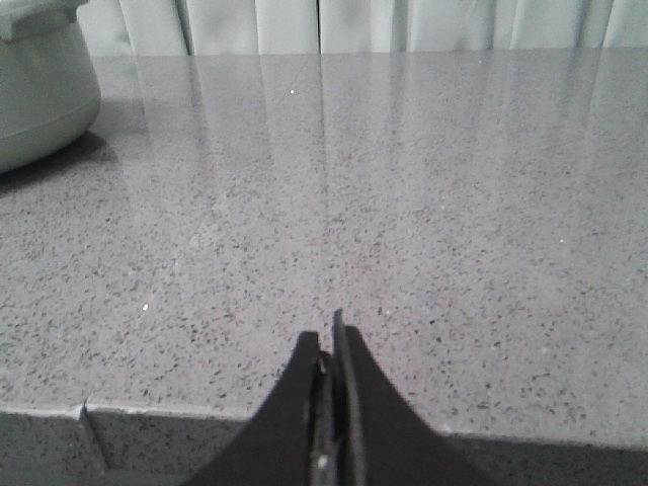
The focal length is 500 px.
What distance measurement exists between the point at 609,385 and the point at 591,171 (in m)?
0.206

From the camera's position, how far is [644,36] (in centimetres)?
68.0

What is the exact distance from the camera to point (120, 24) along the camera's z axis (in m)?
0.743

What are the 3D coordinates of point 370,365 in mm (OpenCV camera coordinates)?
(9, 25, 94)

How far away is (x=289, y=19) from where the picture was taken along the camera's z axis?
2.349ft

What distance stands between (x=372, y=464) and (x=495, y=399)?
0.455ft

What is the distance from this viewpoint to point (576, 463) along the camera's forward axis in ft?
0.567

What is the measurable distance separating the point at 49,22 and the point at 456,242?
0.311 metres

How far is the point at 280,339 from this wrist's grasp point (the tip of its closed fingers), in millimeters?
106

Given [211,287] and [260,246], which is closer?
[211,287]

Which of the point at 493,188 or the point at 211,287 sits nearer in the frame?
the point at 211,287

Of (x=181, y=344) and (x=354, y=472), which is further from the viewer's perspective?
(x=181, y=344)

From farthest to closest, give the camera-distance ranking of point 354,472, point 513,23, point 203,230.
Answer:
point 513,23 → point 203,230 → point 354,472

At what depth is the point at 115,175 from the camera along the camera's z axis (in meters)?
0.380

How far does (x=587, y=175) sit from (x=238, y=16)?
55.5 cm

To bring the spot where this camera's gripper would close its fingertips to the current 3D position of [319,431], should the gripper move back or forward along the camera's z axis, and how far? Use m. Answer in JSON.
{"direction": "back", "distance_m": 0.043}

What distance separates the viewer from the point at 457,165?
1.216ft

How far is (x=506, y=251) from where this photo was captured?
27.0cm

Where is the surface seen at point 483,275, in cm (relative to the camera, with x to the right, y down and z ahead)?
(8.2, 2.3, 25.2)

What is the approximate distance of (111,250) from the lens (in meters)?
0.289

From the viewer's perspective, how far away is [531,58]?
0.647 m

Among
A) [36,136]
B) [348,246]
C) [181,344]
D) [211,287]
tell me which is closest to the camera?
[181,344]

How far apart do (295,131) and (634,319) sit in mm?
310

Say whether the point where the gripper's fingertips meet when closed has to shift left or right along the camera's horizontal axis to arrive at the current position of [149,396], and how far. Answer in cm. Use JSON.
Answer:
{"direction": "left", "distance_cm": 7.0}

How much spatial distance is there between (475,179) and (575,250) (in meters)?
0.097

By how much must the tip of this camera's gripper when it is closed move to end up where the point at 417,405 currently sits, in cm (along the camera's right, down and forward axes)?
(3.3, 3.3, 6.9)

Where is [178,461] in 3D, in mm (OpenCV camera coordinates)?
(-56, 90, 197)
